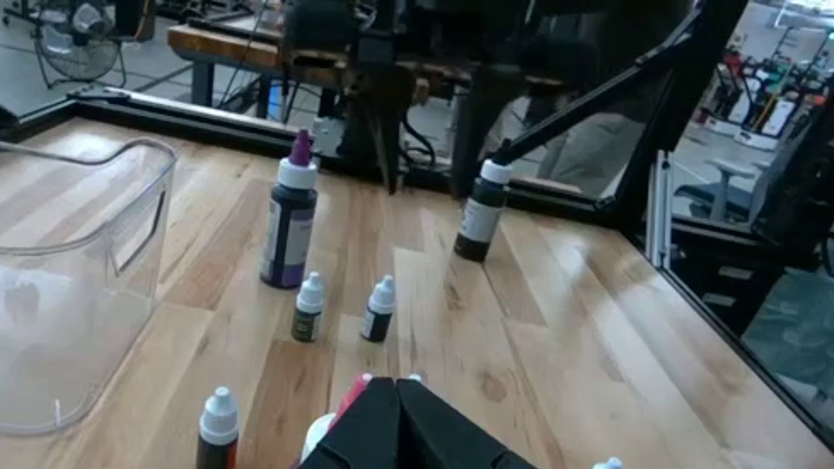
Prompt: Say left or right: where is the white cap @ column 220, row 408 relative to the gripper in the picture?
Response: left

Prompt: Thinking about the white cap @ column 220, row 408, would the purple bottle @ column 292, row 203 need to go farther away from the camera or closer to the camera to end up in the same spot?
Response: closer

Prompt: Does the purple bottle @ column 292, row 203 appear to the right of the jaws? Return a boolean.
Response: false

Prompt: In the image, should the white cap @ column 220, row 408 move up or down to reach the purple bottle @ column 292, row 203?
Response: up

